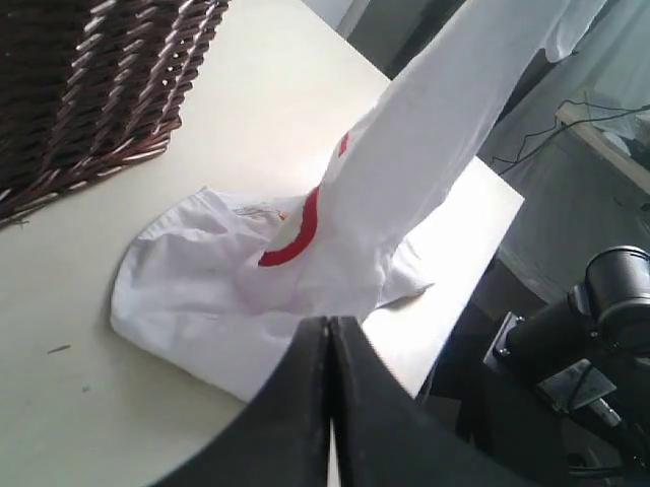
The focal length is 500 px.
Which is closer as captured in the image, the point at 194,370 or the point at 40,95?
the point at 40,95

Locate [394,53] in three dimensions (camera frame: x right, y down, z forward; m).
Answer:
(0.339, -0.796, 2.380)

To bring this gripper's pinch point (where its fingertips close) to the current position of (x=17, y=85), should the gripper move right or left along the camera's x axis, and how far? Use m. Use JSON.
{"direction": "left", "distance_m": 0.163}

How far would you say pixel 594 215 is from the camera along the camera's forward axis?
194.7 cm

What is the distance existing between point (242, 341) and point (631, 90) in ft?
6.464

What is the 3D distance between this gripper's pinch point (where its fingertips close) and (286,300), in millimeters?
273

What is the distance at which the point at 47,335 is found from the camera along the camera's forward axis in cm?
32.3

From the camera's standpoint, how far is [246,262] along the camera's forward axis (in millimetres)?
421

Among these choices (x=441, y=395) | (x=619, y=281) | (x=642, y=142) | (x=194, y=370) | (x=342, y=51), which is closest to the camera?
(x=194, y=370)

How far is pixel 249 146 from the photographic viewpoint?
57.0 centimetres

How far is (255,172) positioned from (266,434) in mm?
484

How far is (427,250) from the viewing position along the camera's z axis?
24.12 inches

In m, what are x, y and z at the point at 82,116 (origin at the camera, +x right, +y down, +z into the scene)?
(-0.163, -0.071, 0.342)

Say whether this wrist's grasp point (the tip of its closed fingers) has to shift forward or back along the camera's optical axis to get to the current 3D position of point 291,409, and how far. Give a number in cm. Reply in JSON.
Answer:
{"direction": "back", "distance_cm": 4.2}

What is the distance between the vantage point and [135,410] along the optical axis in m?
0.320

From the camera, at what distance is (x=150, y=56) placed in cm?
36.4

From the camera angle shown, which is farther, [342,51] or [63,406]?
[342,51]

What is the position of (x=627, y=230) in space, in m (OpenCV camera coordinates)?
(1.131, 0.037, 1.879)

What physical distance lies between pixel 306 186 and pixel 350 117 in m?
0.217

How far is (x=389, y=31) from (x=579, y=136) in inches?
36.20

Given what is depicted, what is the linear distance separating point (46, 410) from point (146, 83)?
0.234 meters

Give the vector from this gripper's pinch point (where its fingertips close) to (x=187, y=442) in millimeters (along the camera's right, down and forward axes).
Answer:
(-88, 110, 203)

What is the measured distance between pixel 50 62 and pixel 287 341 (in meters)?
0.237

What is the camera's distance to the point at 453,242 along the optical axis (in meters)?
0.653

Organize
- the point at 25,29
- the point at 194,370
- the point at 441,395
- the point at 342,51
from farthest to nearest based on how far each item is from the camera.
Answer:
the point at 342,51 > the point at 441,395 > the point at 194,370 > the point at 25,29

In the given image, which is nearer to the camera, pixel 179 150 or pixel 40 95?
pixel 40 95

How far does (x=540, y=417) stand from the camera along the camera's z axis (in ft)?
1.611
